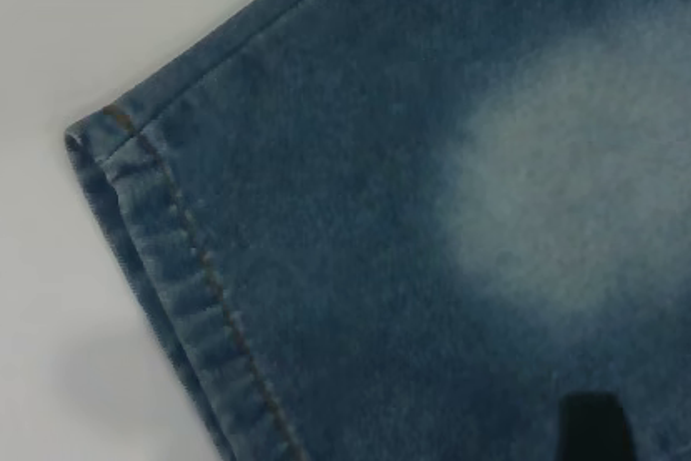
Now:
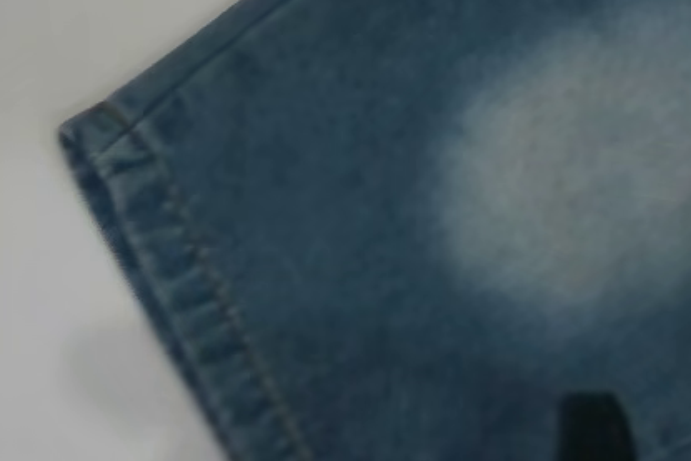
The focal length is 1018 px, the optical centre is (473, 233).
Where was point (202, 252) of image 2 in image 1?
[206, 255]
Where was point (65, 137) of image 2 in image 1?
[72, 140]
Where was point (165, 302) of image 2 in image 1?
[168, 306]
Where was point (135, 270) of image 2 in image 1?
[138, 274]
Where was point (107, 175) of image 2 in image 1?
[113, 179]
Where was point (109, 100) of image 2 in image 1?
[116, 104]
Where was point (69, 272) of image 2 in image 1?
[72, 274]
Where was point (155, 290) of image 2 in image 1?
[159, 294]
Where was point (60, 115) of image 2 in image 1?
[66, 119]
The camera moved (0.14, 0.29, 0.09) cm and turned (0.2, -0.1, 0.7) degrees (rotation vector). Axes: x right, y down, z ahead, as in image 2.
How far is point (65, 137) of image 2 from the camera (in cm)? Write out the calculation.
In image 1: (72, 140)
Lens distortion: small
Without the rotation = (72, 140) rotated by (-0.2, 0.1, -0.7) degrees = (73, 149)
Parallax in y = 149 - 137 = 12 px
Pixels from centre = 149 - 233 = -84 px
Depth = (focal length * move down - pixels from centre * move ahead) / parallax = (1018 * 0.29 - (-84) * 0.09) / 12 = (295.22 - (-7.56)) / 12 = 302.78 / 12 = 25.2 cm
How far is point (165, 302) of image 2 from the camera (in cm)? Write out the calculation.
In image 1: (168, 306)
Lens distortion: small
Without the rotation = (168, 306) rotated by (-0.2, 0.1, -0.7) degrees = (171, 313)
Parallax in y = 313 - 302 = 11 px
Pixels from centre = 313 - 233 = 80 px
Depth = (focal length * move down - pixels from centre * move ahead) / parallax = (1018 * 0.29 - 80 * 0.09) / 11 = (295.22 - 7.2) / 11 = 288.02 / 11 = 26.2 cm
